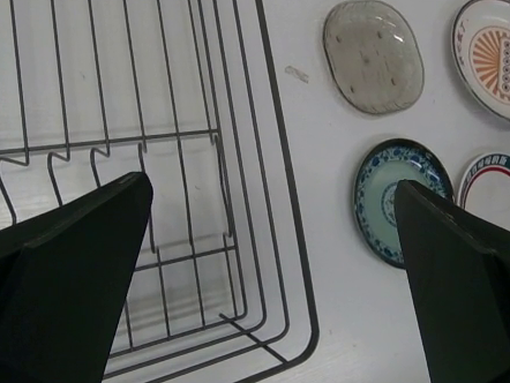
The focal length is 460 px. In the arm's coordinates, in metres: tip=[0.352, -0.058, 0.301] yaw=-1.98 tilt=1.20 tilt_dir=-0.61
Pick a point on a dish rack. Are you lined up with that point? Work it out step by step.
Dish rack: at (97, 49)
Going straight down, the gripper lands at: (132, 230)
Offset right in the picture: about -0.048 m
Offset up in the picture: about 0.161 m
Picture right, in the arm's axes = (cos(yaw), sin(yaw)) = (cos(-1.98), sin(-1.98)) = (-0.398, -0.917)
Picture up, in the arm's axes = (-sin(yaw), cos(yaw)) = (0.917, -0.398)
Move = offset right * picture right + offset up * picture up = -0.048 * (-0.398, -0.917) + 0.161 * (0.917, -0.398) = (0.167, -0.020) m
Goal = tip + move = (0.352, -0.058) + (0.167, -0.020) = (0.519, -0.078) m
Length of the move = sqrt(0.167^2 + (-0.020)^2) = 0.168 m
Lined up (within 0.02 m)? 0.168 >= 0.02, so no
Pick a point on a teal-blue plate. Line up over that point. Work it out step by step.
Teal-blue plate: at (397, 159)
Going straight down, the gripper lands at: (132, 230)
Offset right in the picture: about 0.295 m
Offset up in the picture: about 0.094 m
Picture right, in the arm's axes = (cos(yaw), sin(yaw)) = (cos(-1.98), sin(-1.98)) = (-0.398, -0.917)
Picture up, in the arm's axes = (-sin(yaw), cos(yaw)) = (0.917, -0.398)
Move = offset right * picture right + offset up * picture up = 0.295 * (-0.398, -0.917) + 0.094 * (0.917, -0.398) = (-0.031, -0.308) m
Goal = tip + move = (0.352, -0.058) + (-0.031, -0.308) = (0.321, -0.366) m
Length of the move = sqrt((-0.031)^2 + (-0.308)^2) = 0.310 m
Lined up to begin with (within 0.02 m)? 0.310 >= 0.02, so no
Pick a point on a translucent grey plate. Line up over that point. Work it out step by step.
Translucent grey plate: at (372, 50)
Going straight down, the gripper lands at: (132, 230)
Offset right in the picture: about 0.264 m
Offset up in the picture: about 0.230 m
Picture right, in the arm's axes = (cos(yaw), sin(yaw)) = (cos(-1.98), sin(-1.98)) = (-0.398, -0.917)
Picture up, in the arm's axes = (-sin(yaw), cos(yaw)) = (0.917, -0.398)
Move = offset right * picture right + offset up * picture up = 0.264 * (-0.398, -0.917) + 0.230 * (0.917, -0.398) = (0.106, -0.334) m
Goal = tip + move = (0.352, -0.058) + (0.106, -0.334) = (0.458, -0.392) m
Length of the move = sqrt(0.106^2 + (-0.334)^2) = 0.350 m
Lined up to begin with (within 0.02 m)? 0.350 >= 0.02, so no
